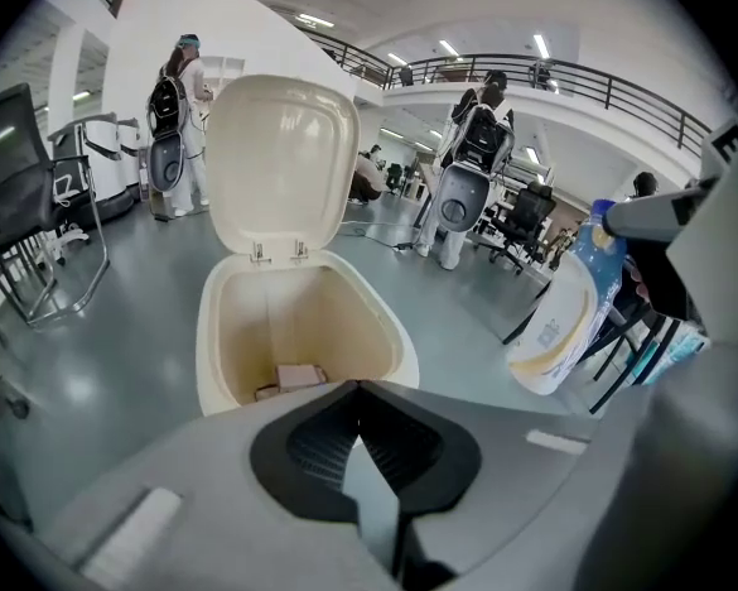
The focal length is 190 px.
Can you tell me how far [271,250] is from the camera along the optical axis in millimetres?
269

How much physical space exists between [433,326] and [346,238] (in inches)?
37.94

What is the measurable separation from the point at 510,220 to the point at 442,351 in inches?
96.73

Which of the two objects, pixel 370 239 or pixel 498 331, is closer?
pixel 498 331

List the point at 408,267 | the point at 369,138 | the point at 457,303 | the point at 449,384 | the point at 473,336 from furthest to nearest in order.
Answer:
the point at 369,138 > the point at 408,267 > the point at 457,303 > the point at 473,336 > the point at 449,384

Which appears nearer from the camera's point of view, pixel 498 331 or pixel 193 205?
pixel 498 331

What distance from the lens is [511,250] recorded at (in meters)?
2.178

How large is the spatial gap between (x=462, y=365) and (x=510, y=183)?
12.461 feet

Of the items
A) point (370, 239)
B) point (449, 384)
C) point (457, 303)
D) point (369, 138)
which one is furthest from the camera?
point (369, 138)

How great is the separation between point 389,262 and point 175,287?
1.242m

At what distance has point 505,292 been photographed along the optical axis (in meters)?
1.464

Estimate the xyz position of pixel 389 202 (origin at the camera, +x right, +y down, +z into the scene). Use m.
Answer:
(0.412, -1.810, 3.493)

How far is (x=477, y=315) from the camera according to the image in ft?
3.521

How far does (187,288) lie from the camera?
0.642m

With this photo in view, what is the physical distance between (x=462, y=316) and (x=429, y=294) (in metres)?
0.222

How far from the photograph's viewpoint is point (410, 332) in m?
0.818

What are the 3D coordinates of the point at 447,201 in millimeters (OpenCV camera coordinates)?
(525, -615, 1142)

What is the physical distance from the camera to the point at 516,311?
1.258 metres

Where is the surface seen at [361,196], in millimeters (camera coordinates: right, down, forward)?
(-95, -1430, 2552)

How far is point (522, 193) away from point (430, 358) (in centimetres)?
268.1

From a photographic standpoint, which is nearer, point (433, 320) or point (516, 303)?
point (433, 320)

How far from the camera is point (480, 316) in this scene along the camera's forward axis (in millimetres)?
1069

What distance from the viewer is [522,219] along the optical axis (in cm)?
201.7
